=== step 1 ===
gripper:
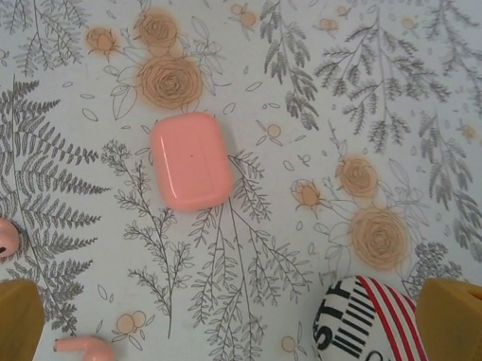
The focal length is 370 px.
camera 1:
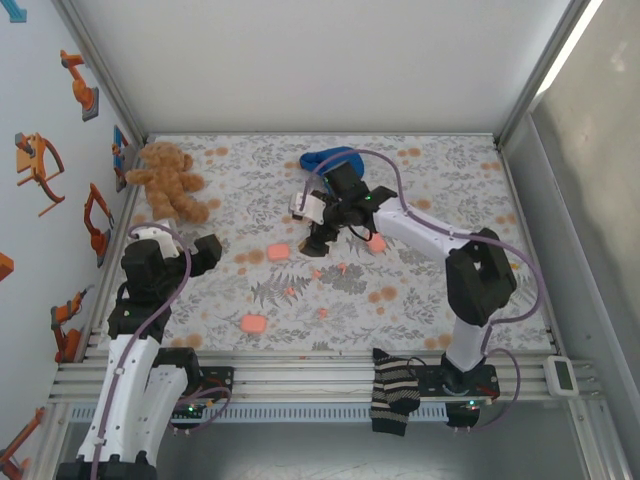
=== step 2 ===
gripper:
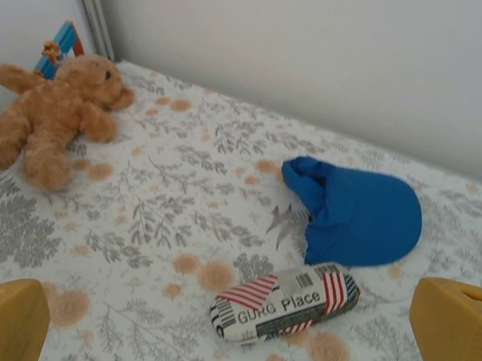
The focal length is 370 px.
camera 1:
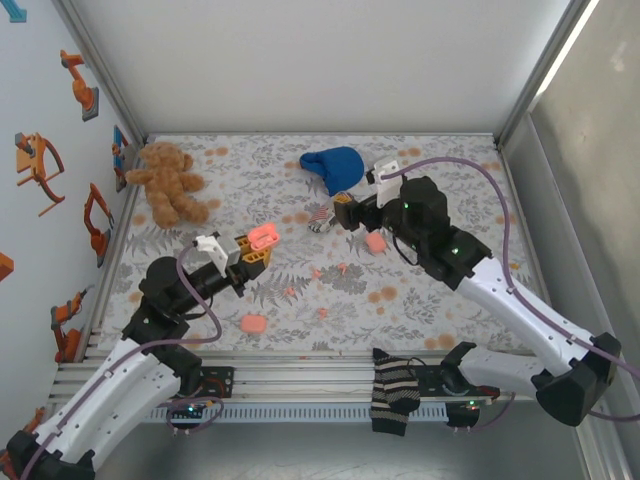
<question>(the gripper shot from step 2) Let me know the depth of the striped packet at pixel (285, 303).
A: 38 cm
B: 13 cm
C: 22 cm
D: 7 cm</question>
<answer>A: 38 cm</answer>
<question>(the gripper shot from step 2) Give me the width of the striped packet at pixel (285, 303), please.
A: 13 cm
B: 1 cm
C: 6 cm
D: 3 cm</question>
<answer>C: 6 cm</answer>
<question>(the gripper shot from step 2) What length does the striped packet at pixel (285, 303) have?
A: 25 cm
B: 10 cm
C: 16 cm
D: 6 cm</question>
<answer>C: 16 cm</answer>
